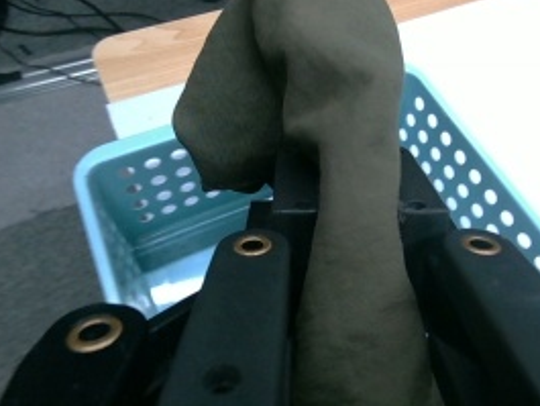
### Camera-to-pixel (237, 333) range, in inches? Roughly is fine. Spell it out.
two inches

### Pixel (512, 262) further away than pixel (3, 47)? Return a boolean.
false

### Find the cloth and give the pixel.
(327, 154)

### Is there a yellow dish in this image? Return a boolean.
false

### Locate the basket with one point.
(153, 203)

